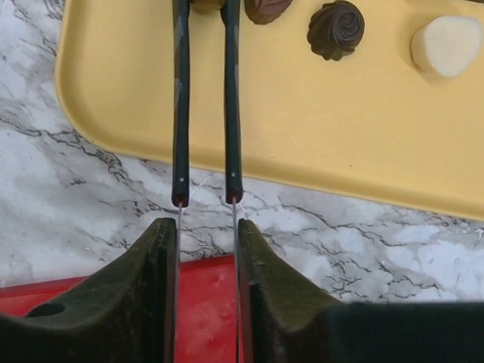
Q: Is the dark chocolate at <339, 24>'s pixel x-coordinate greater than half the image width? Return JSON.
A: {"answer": "yes"}
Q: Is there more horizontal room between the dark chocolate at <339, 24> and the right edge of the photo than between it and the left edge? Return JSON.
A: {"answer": "no"}
